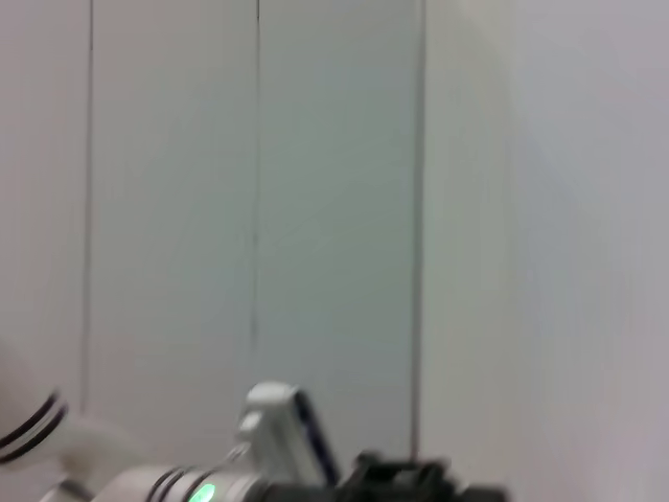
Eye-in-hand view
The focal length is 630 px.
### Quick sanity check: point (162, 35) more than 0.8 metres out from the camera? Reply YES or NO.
YES.

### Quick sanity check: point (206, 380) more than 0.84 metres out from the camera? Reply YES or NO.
YES.

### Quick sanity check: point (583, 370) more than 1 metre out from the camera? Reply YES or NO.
NO.

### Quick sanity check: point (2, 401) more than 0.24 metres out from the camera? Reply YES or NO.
YES.

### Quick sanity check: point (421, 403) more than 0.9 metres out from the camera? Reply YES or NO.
YES.

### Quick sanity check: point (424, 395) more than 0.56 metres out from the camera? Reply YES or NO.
YES.

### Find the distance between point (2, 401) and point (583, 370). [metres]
0.60

